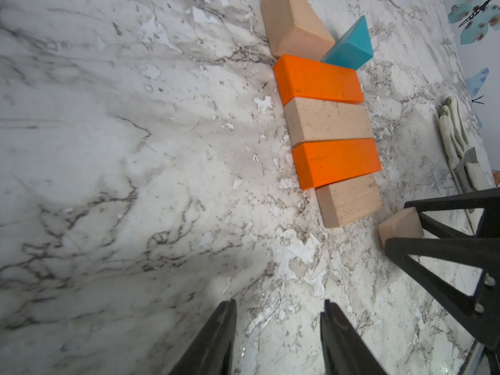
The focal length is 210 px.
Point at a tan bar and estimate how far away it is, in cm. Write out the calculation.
Position in the image: (329, 122)
Opposite edges: (326, 100), (330, 140)
Size in pixels = sqrt((330 - 326)**2 + (140 - 100)**2) = 40 px
True size ~ 3.0 cm
Distance from the camera = focal length * true size / size in pixels = 210 * 3.0 / 40 = 15.8 cm
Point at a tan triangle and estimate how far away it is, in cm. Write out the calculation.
Position in the image: (295, 29)
Opposite edges: (265, 30), (328, 30)
Size in pixels = 328 - 265 = 63 px
True size ~ 4.5 cm
Distance from the camera = focal length * true size / size in pixels = 210 * 4.5 / 63 = 15.0 cm
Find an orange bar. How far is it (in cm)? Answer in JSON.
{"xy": [317, 79], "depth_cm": 16.0}
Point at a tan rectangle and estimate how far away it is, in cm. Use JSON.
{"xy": [348, 203], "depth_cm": 15.4}
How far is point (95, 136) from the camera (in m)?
0.09
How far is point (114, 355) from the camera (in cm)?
8.1
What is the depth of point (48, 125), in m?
0.08
